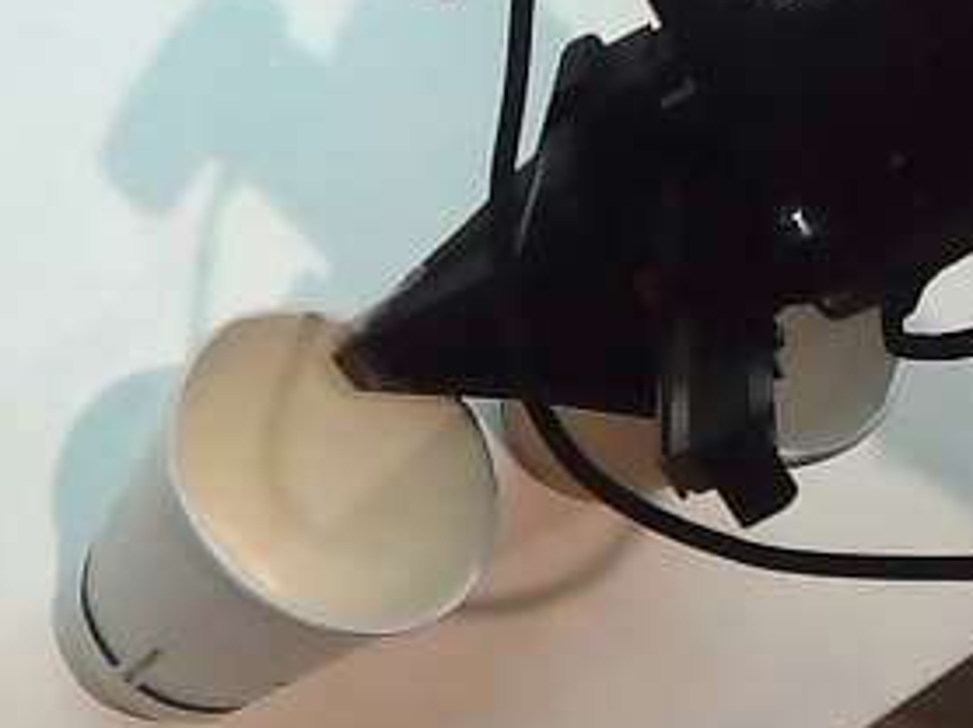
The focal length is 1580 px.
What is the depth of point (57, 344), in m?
0.407
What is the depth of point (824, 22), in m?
0.267
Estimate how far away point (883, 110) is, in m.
0.265
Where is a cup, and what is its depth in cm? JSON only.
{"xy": [299, 519], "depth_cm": 34.7}
